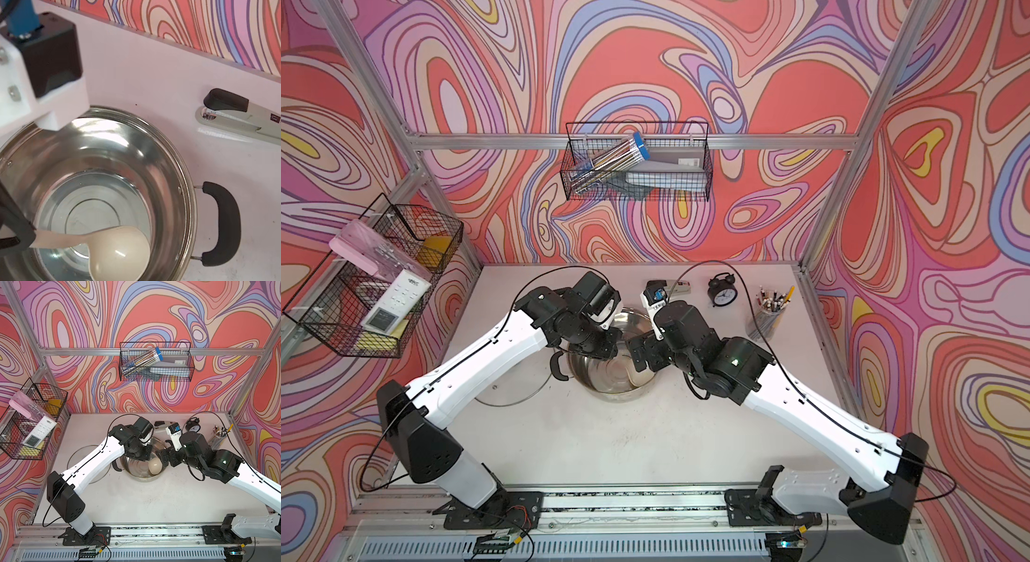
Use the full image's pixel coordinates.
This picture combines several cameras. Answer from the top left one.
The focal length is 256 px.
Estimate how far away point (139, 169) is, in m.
0.388
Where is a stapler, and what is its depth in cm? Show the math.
Location: (244, 119)
Edges: (240, 135), (251, 102)
Size in the image = sqrt((251 - 240)^2 + (135 - 102)^2) = 35 px
Real size: about 5.6 cm
Depth = focal length * real size / size in the image = 256 * 5.6 / 35 = 41.0 cm
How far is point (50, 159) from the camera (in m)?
0.408
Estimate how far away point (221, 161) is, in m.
0.438
